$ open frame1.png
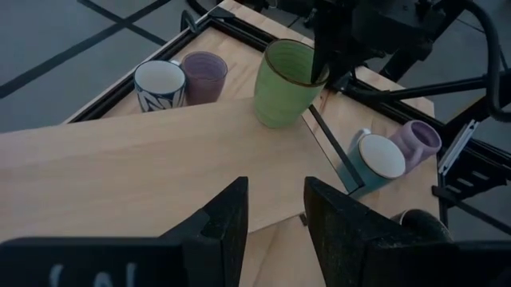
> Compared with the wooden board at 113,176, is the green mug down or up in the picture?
up
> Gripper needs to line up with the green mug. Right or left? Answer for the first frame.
right
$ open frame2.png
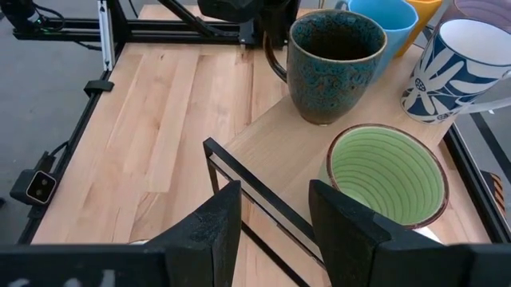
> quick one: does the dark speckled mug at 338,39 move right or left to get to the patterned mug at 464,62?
right
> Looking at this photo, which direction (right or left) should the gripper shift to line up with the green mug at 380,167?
right
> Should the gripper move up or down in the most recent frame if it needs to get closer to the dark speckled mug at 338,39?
up
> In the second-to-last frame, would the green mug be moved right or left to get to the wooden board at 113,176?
left
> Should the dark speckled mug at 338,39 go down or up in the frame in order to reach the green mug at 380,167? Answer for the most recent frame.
down
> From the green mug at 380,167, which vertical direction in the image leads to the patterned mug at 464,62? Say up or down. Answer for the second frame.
up
